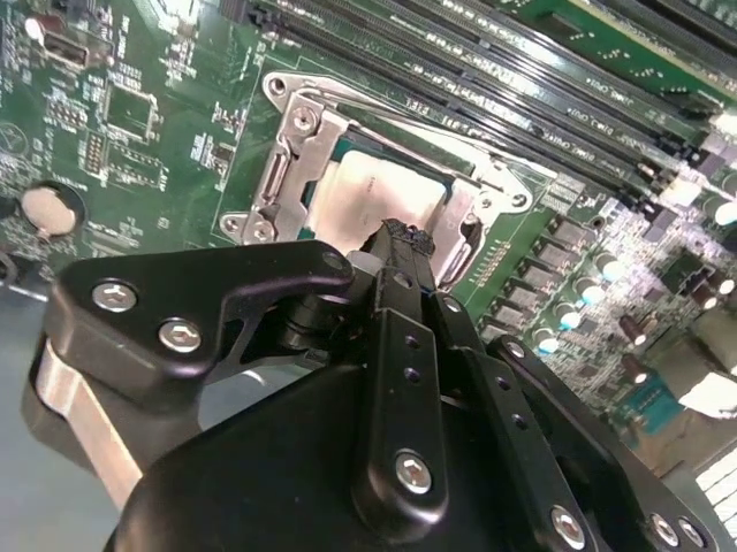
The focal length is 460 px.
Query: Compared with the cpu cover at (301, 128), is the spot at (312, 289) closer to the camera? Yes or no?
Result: yes
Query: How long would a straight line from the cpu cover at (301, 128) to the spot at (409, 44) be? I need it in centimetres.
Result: 4.3 cm
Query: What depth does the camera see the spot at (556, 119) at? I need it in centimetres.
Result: 15.0 cm
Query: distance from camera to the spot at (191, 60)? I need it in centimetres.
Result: 14.9 cm
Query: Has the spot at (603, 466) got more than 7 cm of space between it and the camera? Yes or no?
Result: yes
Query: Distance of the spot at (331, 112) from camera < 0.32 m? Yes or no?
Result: yes
